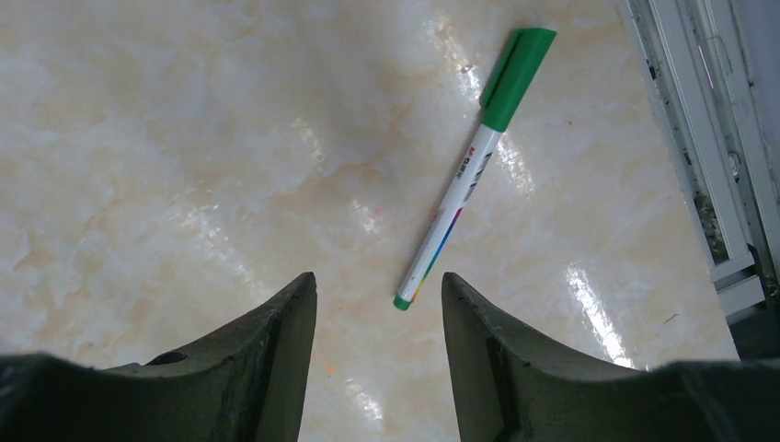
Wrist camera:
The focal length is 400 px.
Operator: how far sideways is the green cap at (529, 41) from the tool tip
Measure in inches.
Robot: Looks like 2.3in to the right.
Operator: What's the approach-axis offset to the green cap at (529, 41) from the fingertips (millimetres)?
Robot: Close to 72mm.
